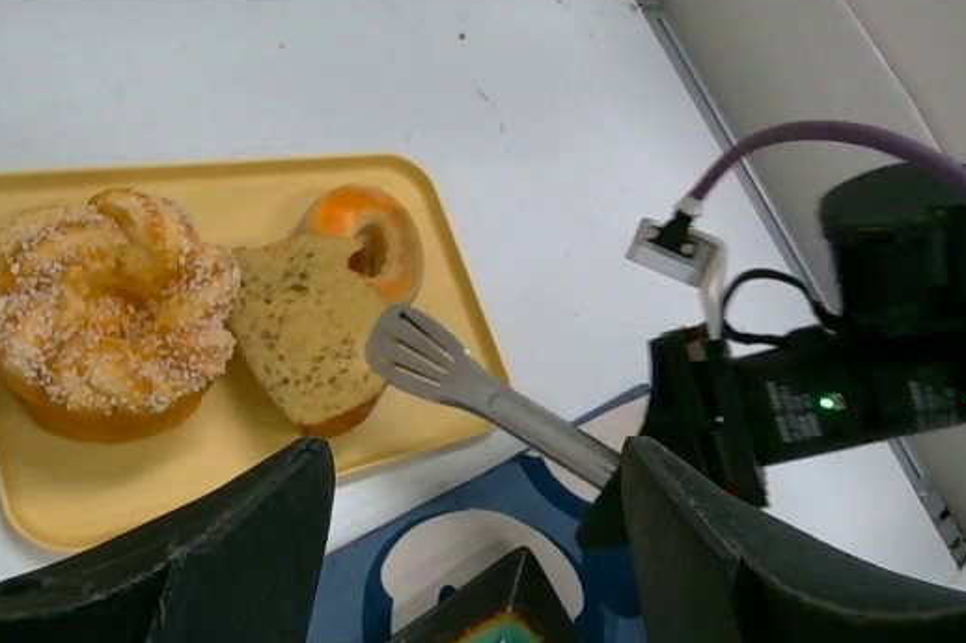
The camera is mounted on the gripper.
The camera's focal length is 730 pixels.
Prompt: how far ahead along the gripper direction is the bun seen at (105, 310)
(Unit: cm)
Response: 17.2 cm

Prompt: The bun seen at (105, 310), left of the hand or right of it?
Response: left

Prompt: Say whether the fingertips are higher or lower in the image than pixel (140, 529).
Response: higher

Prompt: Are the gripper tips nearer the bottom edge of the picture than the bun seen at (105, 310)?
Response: yes

